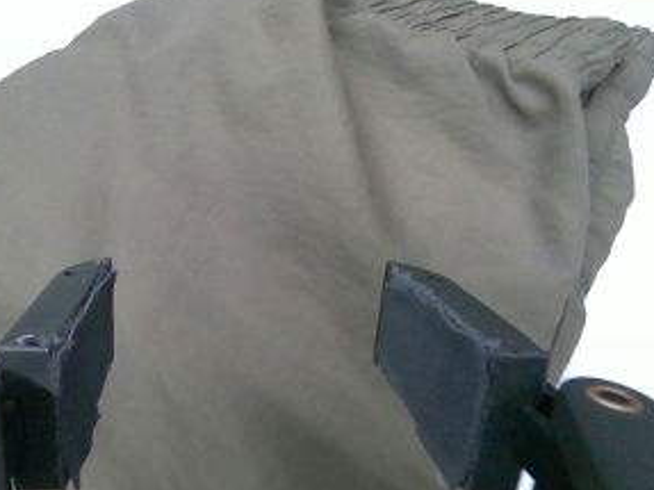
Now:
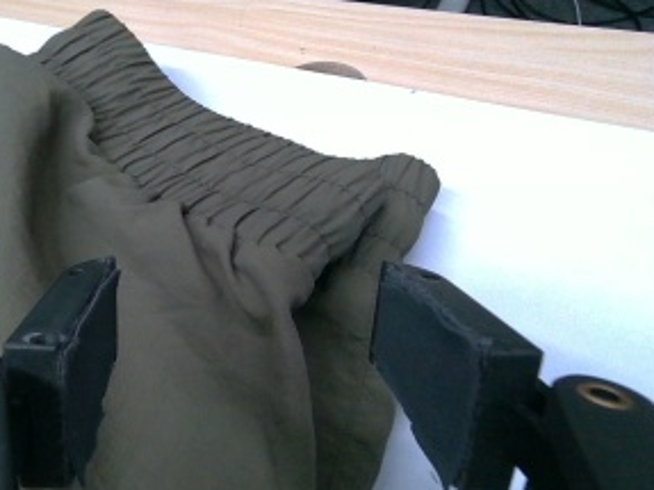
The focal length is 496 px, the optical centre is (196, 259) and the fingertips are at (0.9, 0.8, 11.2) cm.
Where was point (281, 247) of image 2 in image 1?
[561, 60]
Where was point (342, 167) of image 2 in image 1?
[593, 22]
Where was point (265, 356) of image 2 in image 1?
[542, 144]
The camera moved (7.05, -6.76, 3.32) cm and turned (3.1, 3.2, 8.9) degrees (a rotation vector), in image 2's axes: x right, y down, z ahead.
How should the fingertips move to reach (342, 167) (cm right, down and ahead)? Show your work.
Match in image 1: (593, 22)
Lens distortion: small
Without the rotation = (593, 22) rotated by (-3.1, -3.2, -8.9) degrees = (504, 10)
Parallax in x = 504 - 342 = 162 px
Pixels from centre = 504 - 196 = 308 px
Depth = (focal length * move right - pixels from centre * move ahead) / parallax = (496 * 7.05 - 308 * 3.32) / 162 = (3496.8 - 1022.56) / 162 = 2474.24 / 162 = 15.3 cm
Right of the camera = (x - centre x) * depth / focal length = (342 - 196) * 15.3 / 496 = 4.5 cm
Down from the camera = (y - centre y) * depth / focal length = (167 - 259) * 15.3 / 496 = -2.8 cm
From the fingertips = (right, down, depth) - fingertips = (4.5, -2.8, 15.3) - (0.9, 0.8, 11.2) = (3.6, -3.6, 4.1) cm
Is that point where the fingertips would close? no
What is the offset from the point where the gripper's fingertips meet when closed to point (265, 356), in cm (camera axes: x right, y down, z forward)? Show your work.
Match in image 1: (542, 144)
Lens distortion: small
Without the rotation = (542, 144) rotated by (-3.1, -3.2, -8.9) degrees = (480, 128)
Parallax in y = 128 - 356 = -228 px
Pixels from centre = 128 - 259 = -131 px
Depth = (focal length * move down - pixels from centre * move ahead) / parallax = (496 * (-6.76) - (-131) * 3.32) / (-228) = (-3352.96 - (-434.92)) / (-228) = -2918.04 / (-228) = 12.8 cm
Right of the camera = (x - centre x) * depth / focal length = (265 - 196) * 12.8 / 496 = 1.8 cm
Down from the camera = (y - centre y) * depth / focal length = (356 - 259) * 12.8 / 496 = 2.5 cm
From the fingertips = (right, down, depth) - fingertips = (1.8, 2.5, 12.8) - (0.9, 0.8, 11.2) = (0.9, 1.7, 1.6) cm
Is that point where the fingertips would close? no
